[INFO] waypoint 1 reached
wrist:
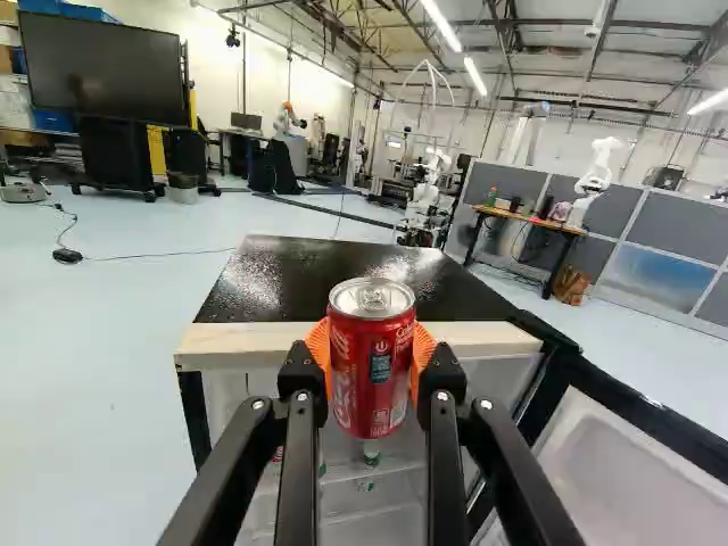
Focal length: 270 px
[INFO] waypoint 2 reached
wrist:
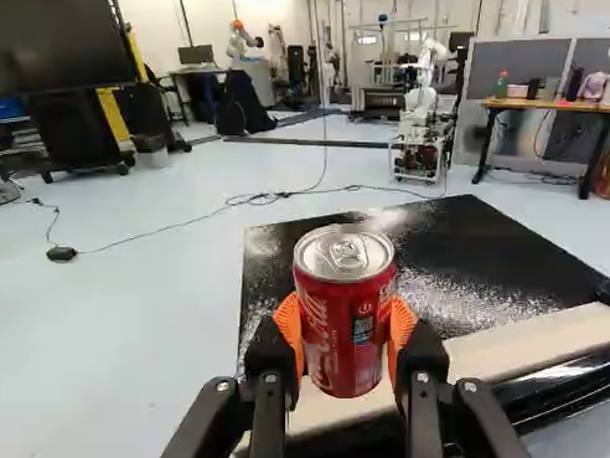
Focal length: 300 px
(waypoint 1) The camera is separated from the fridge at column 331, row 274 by 0.5 m.
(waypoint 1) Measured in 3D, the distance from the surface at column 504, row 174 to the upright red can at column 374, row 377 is 3.6 m.
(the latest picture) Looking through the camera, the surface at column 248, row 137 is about 5.5 m away.
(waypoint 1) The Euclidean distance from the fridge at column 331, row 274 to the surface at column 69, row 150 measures 5.6 m.
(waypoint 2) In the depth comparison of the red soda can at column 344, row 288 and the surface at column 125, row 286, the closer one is the red soda can at column 344, row 288.
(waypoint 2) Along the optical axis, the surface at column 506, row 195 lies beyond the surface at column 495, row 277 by 2.1 m.
